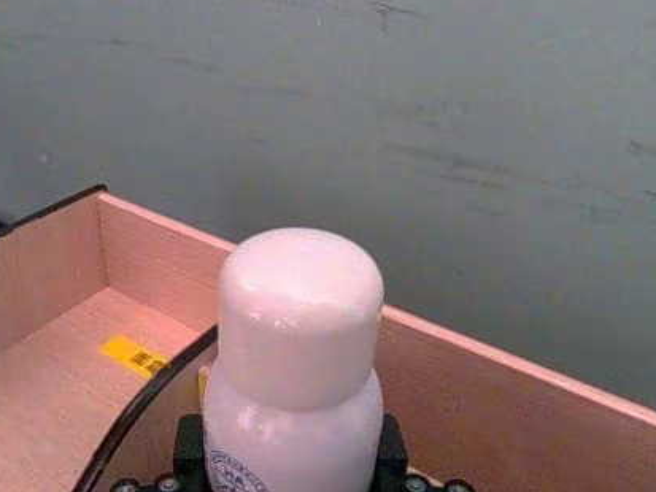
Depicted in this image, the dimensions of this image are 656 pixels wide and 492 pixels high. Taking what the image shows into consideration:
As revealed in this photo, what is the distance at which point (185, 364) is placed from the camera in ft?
0.671

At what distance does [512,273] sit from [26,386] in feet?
0.716

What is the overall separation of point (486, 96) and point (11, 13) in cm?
32.6

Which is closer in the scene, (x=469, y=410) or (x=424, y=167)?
(x=469, y=410)

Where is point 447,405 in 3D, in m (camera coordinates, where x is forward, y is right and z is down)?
(0.230, 0.042, 0.057)

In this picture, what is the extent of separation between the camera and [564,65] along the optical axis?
9.52 inches

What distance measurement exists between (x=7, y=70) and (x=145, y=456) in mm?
351

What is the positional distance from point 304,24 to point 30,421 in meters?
0.210

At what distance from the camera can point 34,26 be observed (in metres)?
0.395

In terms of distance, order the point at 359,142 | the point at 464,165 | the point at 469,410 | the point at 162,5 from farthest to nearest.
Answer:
the point at 162,5
the point at 359,142
the point at 464,165
the point at 469,410

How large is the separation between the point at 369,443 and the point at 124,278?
20.4 centimetres

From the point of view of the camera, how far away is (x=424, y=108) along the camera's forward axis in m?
0.278

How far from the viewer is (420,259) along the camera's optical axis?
1.034 ft

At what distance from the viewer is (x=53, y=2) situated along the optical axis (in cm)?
37.4

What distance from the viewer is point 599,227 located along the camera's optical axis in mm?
263

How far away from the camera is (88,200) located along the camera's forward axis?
28.5 cm

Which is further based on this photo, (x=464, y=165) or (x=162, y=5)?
(x=162, y=5)

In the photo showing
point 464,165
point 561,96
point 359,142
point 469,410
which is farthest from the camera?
point 359,142

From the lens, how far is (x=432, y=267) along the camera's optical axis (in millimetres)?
314

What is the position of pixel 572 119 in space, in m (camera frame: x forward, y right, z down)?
(0.249, 0.093, -0.048)

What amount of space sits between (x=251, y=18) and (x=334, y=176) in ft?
0.290

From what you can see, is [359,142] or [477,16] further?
[359,142]

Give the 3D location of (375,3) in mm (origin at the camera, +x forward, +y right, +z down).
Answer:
(269, 20, -103)
